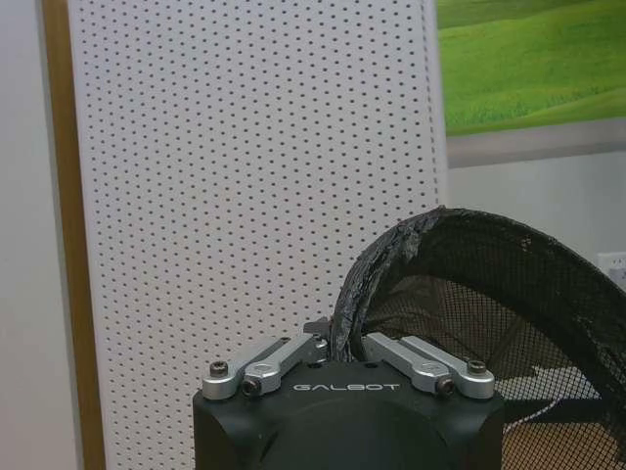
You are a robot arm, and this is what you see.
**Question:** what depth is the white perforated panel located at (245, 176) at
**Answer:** 536 mm

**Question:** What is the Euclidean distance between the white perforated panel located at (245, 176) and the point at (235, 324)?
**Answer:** 207 mm

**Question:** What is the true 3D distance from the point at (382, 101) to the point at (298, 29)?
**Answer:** 153 mm

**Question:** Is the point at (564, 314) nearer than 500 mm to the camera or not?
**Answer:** Yes

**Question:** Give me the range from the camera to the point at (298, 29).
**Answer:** 524 mm

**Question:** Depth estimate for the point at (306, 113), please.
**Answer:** 524 mm

